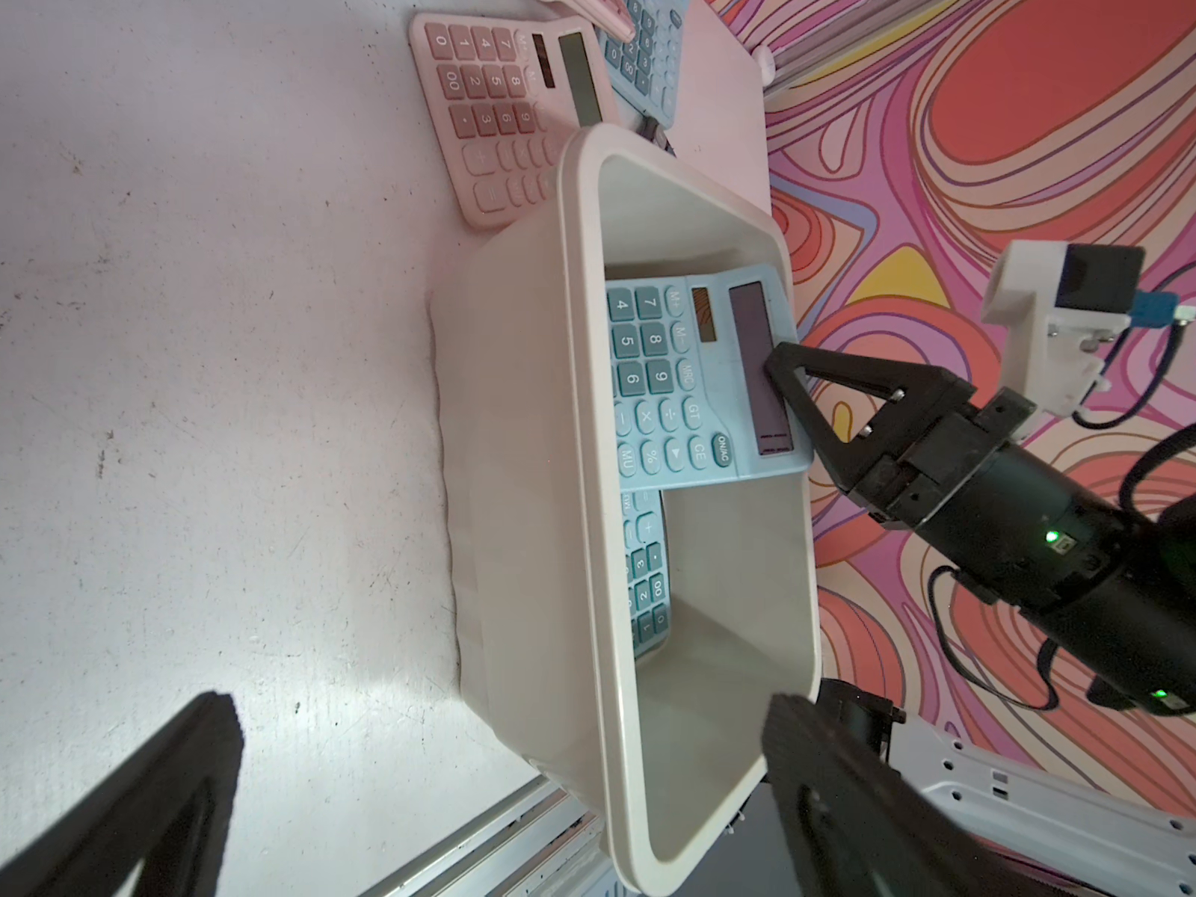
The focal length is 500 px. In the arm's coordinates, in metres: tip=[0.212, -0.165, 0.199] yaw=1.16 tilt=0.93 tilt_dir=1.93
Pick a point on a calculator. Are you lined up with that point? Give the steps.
Calculator: at (670, 389)
Where the gripper would land if lowered vertically: (245, 598)
Gap right in the picture: about 0.193 m
Gap up in the picture: about 0.103 m
Picture right, in the arm's axes = (cos(yaw), sin(yaw)) = (cos(1.16), sin(1.16)) = (0.399, 0.917)
Picture up, in the arm's axes = (-sin(yaw), cos(yaw)) = (-0.917, 0.399)
Move = gap right * picture right + gap up * picture up = 0.193 * (0.399, 0.917) + 0.103 * (-0.917, 0.399) = (-0.017, 0.218) m
Goal = tip + move = (0.212, -0.165) + (-0.017, 0.218) = (0.195, 0.053) m
Distance to move = sqrt((-0.017)^2 + 0.218^2) = 0.219 m
Lined up (within 0.02 m)? 0.219 >= 0.02, so no
